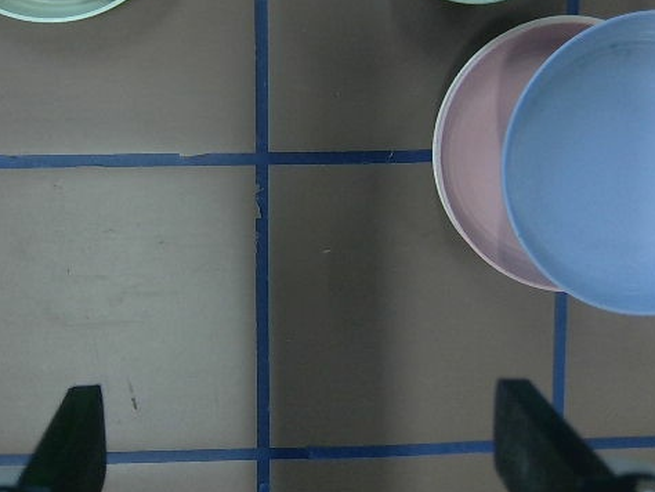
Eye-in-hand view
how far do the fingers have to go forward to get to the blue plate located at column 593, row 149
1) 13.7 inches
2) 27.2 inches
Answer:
1)
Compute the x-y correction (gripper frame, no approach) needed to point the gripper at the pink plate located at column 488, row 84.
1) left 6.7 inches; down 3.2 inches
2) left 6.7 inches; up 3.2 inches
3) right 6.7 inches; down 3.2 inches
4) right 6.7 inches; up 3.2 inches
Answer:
4)
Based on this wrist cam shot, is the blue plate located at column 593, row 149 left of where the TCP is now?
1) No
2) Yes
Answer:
1)
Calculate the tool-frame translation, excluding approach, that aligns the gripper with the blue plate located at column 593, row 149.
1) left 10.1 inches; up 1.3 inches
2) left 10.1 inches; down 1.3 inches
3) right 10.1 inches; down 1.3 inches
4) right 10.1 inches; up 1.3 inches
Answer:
4)
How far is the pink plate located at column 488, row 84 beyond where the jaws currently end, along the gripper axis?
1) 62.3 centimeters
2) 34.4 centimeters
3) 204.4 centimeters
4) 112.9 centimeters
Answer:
2)
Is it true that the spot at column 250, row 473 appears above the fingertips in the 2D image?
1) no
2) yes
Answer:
1)
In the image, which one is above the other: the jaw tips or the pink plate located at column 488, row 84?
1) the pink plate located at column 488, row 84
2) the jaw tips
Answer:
1)
